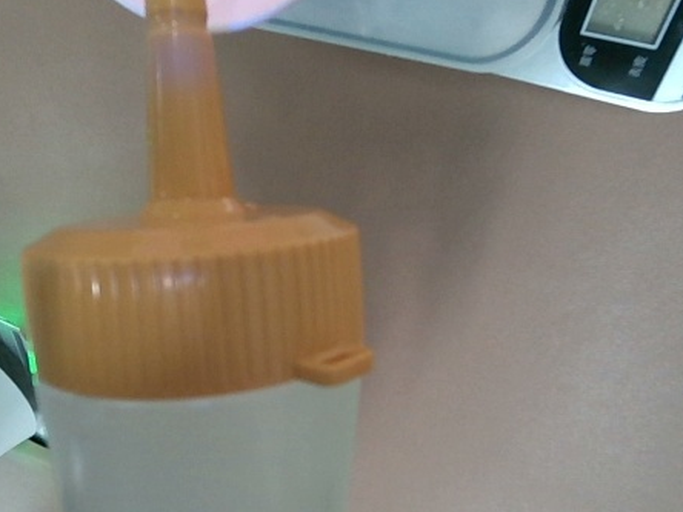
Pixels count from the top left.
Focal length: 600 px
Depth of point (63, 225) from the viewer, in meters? The depth is 0.367m.
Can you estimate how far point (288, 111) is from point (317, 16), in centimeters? ~6.8cm
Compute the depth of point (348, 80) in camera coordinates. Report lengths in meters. It's roughly 0.246m from the lens.
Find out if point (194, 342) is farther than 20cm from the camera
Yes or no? no
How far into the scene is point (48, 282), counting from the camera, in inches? Depth: 3.2in.
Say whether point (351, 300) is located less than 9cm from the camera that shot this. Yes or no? no
